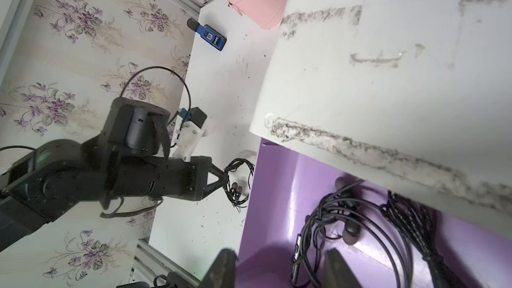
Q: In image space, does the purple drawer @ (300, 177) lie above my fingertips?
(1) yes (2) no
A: 1
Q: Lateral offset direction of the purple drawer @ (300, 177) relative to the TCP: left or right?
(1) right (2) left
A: 1
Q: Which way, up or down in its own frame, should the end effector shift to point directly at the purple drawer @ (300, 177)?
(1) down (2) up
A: 1
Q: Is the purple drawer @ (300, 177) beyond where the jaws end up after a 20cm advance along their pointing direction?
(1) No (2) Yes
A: 1
